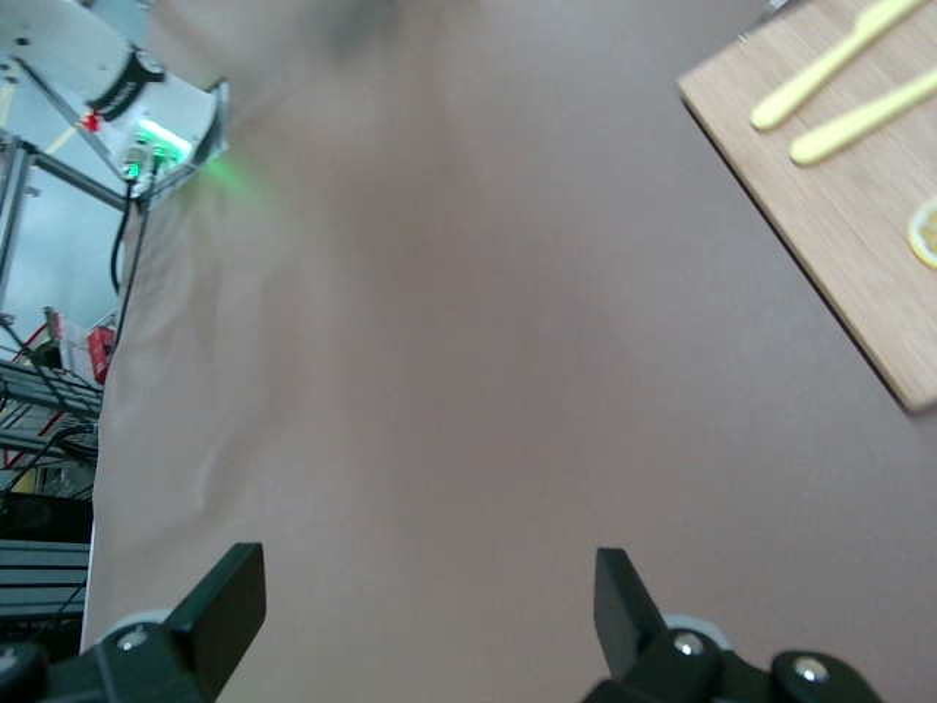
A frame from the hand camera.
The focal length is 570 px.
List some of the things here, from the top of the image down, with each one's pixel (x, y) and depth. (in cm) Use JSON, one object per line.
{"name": "yellow plastic knife", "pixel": [864, 32], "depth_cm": 43.1}
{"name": "yellow plastic knife", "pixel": [826, 139], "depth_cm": 41.7}
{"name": "wooden cutting board", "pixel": [845, 217], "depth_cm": 39.8}

